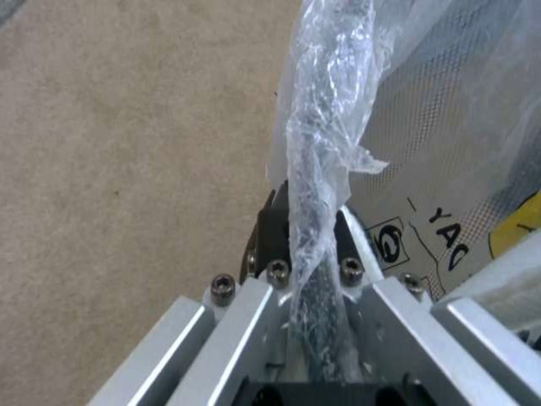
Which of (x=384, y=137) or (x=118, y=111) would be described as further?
(x=118, y=111)

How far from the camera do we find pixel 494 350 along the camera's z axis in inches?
2.62

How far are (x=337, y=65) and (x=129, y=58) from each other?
1.772 ft

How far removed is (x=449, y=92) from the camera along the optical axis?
0.638 feet

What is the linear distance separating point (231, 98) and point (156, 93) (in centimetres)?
13.6

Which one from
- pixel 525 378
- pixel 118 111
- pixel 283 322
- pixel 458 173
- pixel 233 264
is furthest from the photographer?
pixel 118 111

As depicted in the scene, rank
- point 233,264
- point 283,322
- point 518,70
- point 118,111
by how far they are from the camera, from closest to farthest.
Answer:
point 283,322 < point 518,70 < point 233,264 < point 118,111

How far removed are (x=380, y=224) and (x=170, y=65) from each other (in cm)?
45.4

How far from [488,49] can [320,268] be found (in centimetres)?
17.6

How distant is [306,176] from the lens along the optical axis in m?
0.098

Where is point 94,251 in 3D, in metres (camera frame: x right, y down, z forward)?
(-0.248, 0.048, 0.387)

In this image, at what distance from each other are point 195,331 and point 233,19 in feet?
2.043

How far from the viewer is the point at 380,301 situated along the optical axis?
8.1cm

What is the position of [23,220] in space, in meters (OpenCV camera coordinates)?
(-0.352, 0.015, 0.389)

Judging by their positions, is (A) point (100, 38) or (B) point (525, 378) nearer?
(B) point (525, 378)

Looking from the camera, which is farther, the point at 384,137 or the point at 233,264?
the point at 233,264

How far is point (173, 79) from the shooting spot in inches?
20.36

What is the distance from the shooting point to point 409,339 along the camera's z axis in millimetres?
71

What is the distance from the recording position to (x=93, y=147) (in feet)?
1.458

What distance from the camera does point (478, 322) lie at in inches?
2.86

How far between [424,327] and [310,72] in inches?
2.81

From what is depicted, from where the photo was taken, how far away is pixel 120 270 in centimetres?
37.2

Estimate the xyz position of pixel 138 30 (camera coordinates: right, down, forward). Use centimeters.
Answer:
(-26.6, -26.4, 55.0)
